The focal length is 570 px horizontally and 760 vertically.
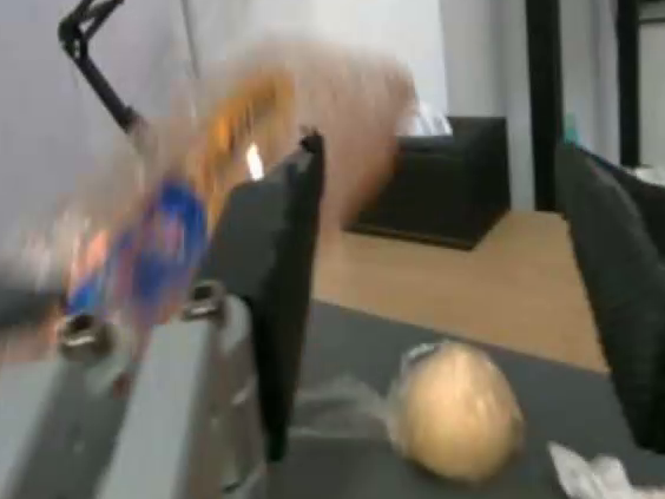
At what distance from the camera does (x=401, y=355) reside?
524 millimetres

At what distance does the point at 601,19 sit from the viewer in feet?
3.92

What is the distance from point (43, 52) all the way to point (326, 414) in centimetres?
100.4

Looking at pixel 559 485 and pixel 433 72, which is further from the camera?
pixel 433 72

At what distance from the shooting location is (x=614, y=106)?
50.70 inches

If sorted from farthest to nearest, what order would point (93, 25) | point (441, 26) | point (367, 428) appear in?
point (93, 25) > point (441, 26) > point (367, 428)

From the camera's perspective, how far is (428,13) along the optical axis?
0.73 meters

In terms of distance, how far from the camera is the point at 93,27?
3.050ft

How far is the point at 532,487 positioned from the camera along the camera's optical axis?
372 mm

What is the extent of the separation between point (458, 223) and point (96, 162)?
0.90 m

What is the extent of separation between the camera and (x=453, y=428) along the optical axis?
0.37 m

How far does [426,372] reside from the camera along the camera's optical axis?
402 millimetres

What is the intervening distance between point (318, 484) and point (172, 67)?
792mm

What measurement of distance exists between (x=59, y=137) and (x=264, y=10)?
567 mm

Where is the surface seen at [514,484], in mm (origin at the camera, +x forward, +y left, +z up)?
(377, -121, -116)

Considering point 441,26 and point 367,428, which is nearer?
point 367,428

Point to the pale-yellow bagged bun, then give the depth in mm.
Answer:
(456,411), 375 mm

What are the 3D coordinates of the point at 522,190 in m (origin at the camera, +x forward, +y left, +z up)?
(0.922, -0.318, 0.074)
